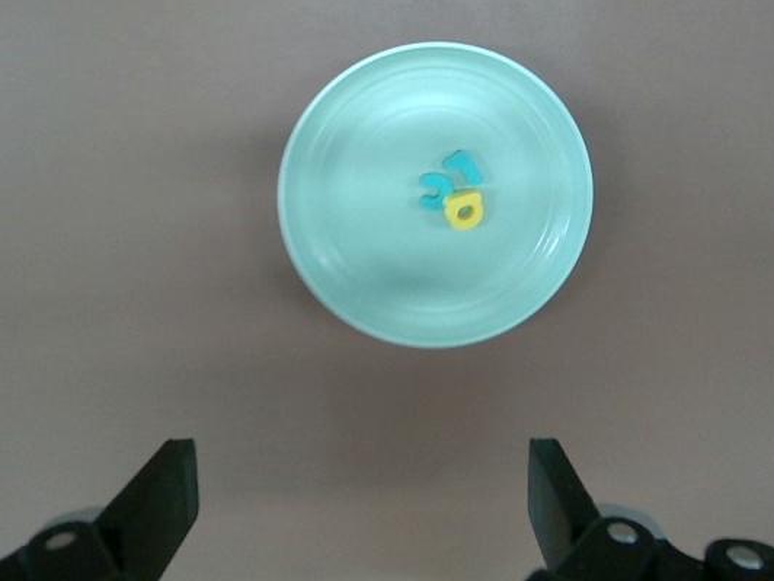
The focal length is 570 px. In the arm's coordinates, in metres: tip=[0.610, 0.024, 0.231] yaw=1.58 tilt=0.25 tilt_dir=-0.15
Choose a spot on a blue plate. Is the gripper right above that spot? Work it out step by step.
Blue plate: at (443, 261)
Spot straight below the gripper: (397, 218)
Gap right in the picture ≈ 0.031 m
Gap up in the picture ≈ -0.030 m
Picture right, in the arm's axes = (cos(yaw), sin(yaw)) = (cos(1.58), sin(1.58)) = (-0.009, 1.000)
Picture up, in the arm's axes = (-sin(yaw), cos(yaw)) = (-1.000, -0.009)
Move = gap right × picture right + gap up × picture up = 0.031 × (-0.009, 1.000) + (-0.030) × (-1.000, -0.009) = (0.030, 0.031) m
New position = tip + move = (0.610, 0.024) + (0.030, 0.031) = (0.640, 0.055) m
Distance to move = √(0.030² + 0.031²) = 0.043 m
Lined up (within 0.02 m)? 0.043 ≥ 0.02, so no
